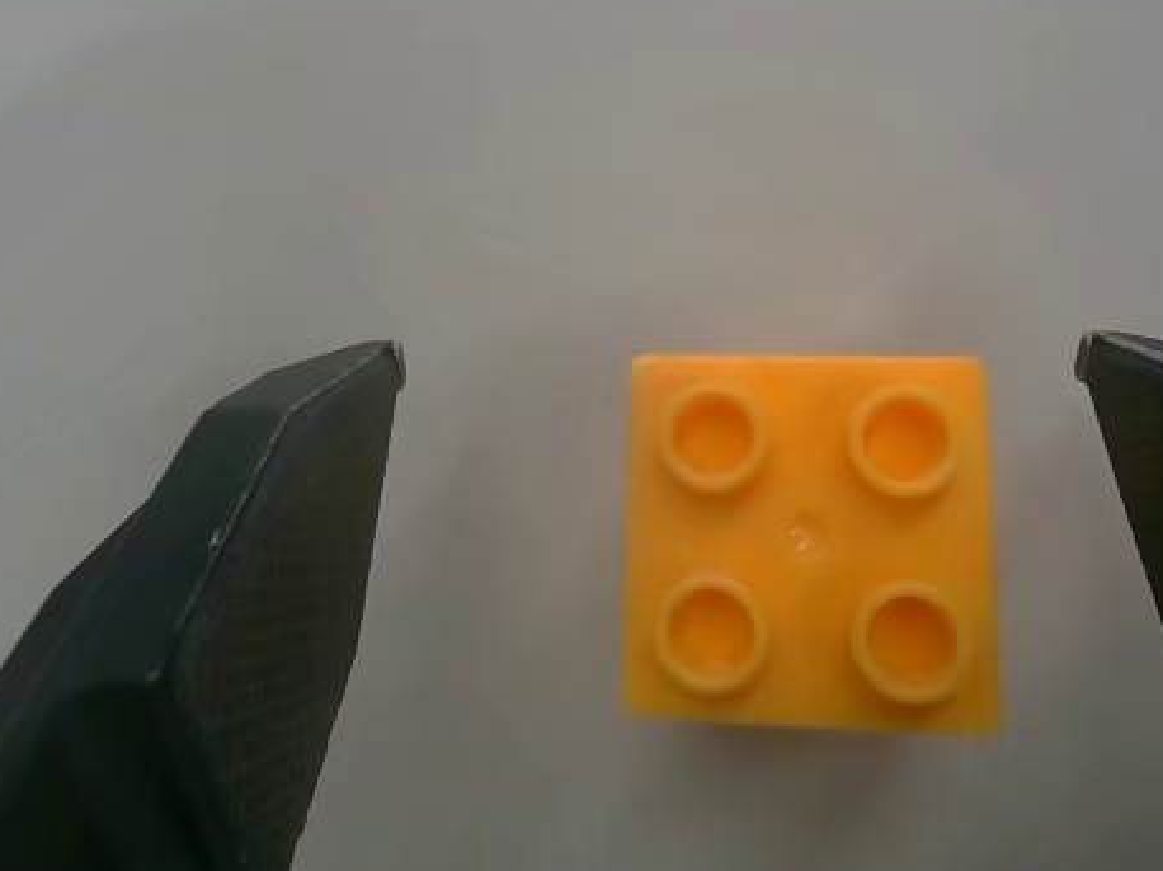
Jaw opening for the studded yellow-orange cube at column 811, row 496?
Approx. 1.2in

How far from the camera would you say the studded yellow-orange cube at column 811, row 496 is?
Approx. 3.4in

